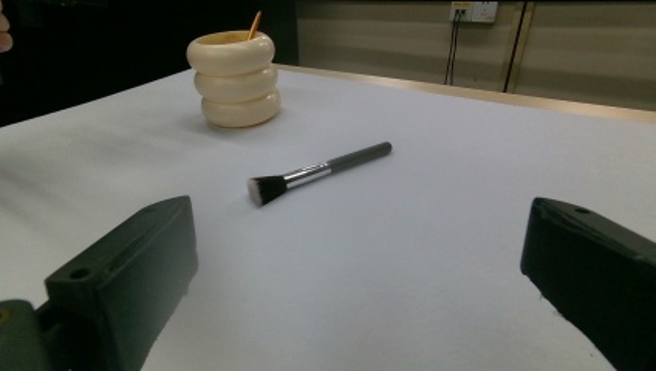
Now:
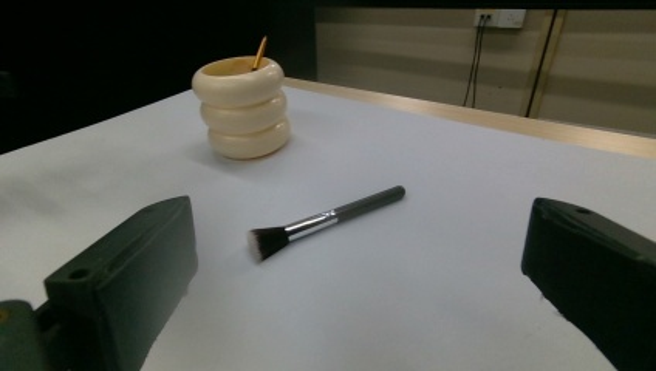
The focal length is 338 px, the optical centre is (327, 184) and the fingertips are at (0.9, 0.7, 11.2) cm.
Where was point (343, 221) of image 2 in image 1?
[336, 172]
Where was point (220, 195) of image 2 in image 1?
[217, 158]
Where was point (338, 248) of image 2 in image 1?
[332, 193]
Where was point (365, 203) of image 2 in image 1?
[356, 156]
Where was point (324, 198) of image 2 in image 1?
[316, 154]
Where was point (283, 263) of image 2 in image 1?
[282, 207]
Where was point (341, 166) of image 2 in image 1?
[330, 130]
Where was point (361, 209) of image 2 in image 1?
[352, 162]
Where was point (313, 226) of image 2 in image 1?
[309, 175]
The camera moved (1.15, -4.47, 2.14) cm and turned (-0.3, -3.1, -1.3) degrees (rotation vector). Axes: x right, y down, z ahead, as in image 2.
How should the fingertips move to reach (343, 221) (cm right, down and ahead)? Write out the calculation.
Same point in image 1: (336, 172)
Lens distortion: small
With the camera's turn undone = (336, 172) rotated by (0.3, 3.1, 1.3) degrees = (355, 171)
Shift in y = 171 − 221 = -50 px
Pixels from centre = 171 − 184 = -13 px
Depth = (focal length × move down − pixels from centre × move ahead) / shift = (338 × (-4.47) − (-13) × 2.14) / (-50) = (-1510.86 − (-27.82)) / (-50) = -1483.04 / (-50) = 29.7 cm
Right of the camera = (x − centre x) × depth / focal length = (343 − 327) × 29.7 / 338 = 1.4 cm
Down from the camera = (y − centre y) × depth / focal length = (221 − 184) × 29.7 / 338 = 3.3 cm
From the fingertips = (right, down, depth) − fingertips = (1.4, 3.3, 29.7) − (0.9, 0.7, 11.2) = (0.5, 2.6, 18.5) cm
Between the fingers? no
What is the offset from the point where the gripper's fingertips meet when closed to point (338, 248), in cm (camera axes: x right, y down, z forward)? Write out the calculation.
Same point in image 1: (332, 193)
Lens distortion: small
With the camera's turn undone = (332, 193) rotated by (0.3, 3.1, 1.3) degrees = (350, 192)
Shift in y = 192 − 248 = -56 px
Pixels from centre = 192 − 184 = 8 px
Depth = (focal length × move down − pixels from centre × move ahead) / shift = (338 × (-4.47) − 8 × 2.14) / (-56) = (-1510.86 − 17.12) / (-56) = -1527.98 / (-56) = 27.3 cm
Right of the camera = (x − centre x) × depth / focal length = (338 − 327) × 27.3 / 338 = 0.9 cm
Down from the camera = (y − centre y) × depth / focal length = (248 − 184) × 27.3 / 338 = 5.2 cm
From the fingertips = (right, down, depth) − fingertips = (0.9, 5.2, 27.3) − (0.9, 0.7, 11.2) = (0.0, 4.5, 16.1) cm
Between the fingers? no
